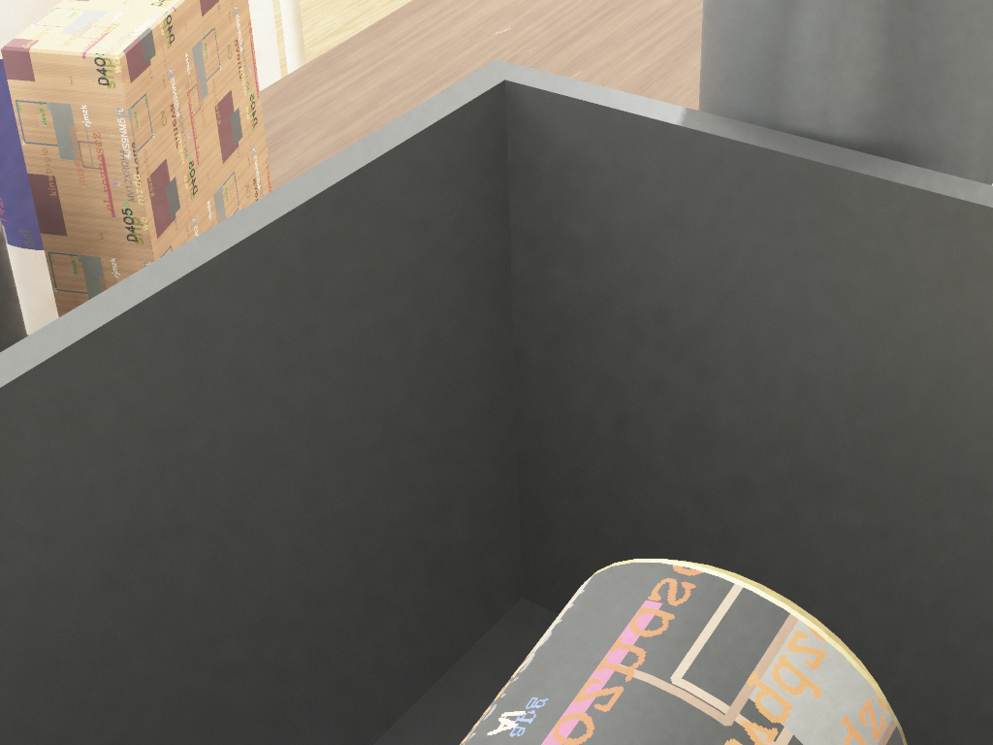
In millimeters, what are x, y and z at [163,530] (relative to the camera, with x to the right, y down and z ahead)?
(-70, 33, 340)

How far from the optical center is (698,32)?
2.785 ft

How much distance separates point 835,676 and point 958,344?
12.1 cm

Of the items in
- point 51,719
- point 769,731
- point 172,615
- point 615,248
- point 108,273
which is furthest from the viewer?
point 108,273

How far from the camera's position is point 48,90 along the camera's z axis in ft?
1.533

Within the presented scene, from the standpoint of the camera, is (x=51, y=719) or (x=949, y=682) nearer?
(x=51, y=719)

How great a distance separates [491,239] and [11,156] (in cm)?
24.2

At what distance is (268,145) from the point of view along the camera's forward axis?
0.755 meters

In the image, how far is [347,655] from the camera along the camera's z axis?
41.5cm

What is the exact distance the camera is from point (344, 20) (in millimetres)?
2638

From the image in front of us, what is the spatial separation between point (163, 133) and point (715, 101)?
18.3 cm

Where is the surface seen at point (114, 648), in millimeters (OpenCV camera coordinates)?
(-79, 57, 339)

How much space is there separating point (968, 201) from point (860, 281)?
0.034m

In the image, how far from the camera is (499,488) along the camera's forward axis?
0.455 m

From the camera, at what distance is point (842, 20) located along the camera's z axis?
0.353 meters

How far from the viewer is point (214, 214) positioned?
0.530 metres

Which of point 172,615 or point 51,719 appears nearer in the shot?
point 51,719

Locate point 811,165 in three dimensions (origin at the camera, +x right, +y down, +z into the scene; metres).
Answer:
(0.068, -0.045, 0.354)

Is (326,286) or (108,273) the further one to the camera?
(108,273)

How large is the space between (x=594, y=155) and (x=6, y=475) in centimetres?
16.1

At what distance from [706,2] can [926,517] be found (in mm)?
132

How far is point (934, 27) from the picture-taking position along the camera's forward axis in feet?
1.155

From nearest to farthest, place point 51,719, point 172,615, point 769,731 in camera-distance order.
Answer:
point 769,731 < point 51,719 < point 172,615
